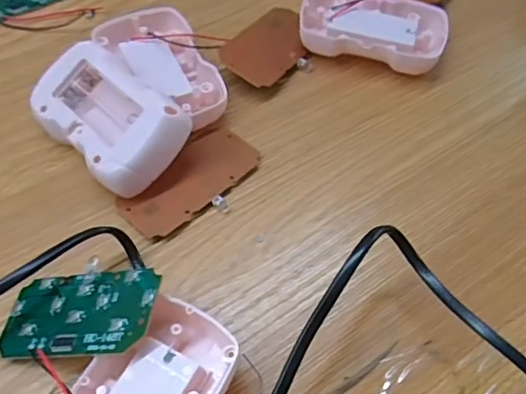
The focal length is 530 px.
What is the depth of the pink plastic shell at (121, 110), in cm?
26.9
